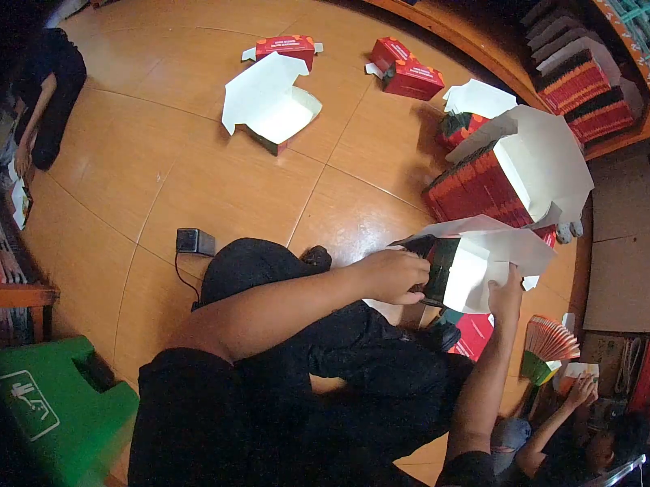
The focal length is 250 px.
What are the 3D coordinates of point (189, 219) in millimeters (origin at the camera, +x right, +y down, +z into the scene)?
(-348, -61, 569)

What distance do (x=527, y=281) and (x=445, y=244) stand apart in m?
0.651

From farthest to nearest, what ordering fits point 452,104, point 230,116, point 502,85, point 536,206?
point 502,85, point 452,104, point 230,116, point 536,206

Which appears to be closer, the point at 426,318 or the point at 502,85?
the point at 426,318

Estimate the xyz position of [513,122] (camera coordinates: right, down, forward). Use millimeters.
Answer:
(379, -258, 363)

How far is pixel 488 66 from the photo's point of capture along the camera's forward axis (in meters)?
0.717

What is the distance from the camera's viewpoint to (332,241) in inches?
24.37

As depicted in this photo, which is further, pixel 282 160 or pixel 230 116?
pixel 282 160

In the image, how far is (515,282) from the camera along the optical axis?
0.375 m

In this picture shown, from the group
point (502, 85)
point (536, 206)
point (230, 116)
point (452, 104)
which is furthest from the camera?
point (502, 85)

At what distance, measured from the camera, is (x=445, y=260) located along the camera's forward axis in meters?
0.373

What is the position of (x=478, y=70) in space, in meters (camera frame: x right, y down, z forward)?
(0.666, -0.809, 0.777)

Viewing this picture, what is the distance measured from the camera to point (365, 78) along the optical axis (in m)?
0.694

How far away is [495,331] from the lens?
35.9 cm

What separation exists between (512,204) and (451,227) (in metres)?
0.177

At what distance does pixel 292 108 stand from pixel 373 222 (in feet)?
1.250

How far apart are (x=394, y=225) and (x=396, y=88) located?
1.543ft

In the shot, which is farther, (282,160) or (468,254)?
(282,160)

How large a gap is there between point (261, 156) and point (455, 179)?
0.484m

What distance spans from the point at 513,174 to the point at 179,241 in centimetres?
74.0

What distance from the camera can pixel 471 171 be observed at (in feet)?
1.470

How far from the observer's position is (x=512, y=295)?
1.189 ft

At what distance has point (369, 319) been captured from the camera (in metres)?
0.510
